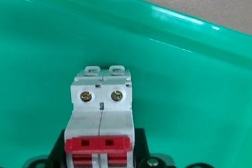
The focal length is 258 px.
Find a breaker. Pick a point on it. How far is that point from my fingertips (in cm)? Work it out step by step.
Where the fingertips would meet: at (102, 142), depth ~ 16.4 cm
Breaker: at (101, 145), depth ~ 13.3 cm
Ahead = object depth - fingertip depth = 13.3 - 16.4 = -3.1 cm
Right of the fingertips ~ 0.2 cm
Down from the fingertips ~ -1.0 cm
Straight-line distance = sqrt(ahead**2 + right**2 + down**2) = sqrt((-3.1)**2 + 0.2**2 + (-1.0)**2) = 3.3 cm
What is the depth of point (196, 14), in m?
0.19
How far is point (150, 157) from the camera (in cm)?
12.2
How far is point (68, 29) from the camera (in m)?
0.19
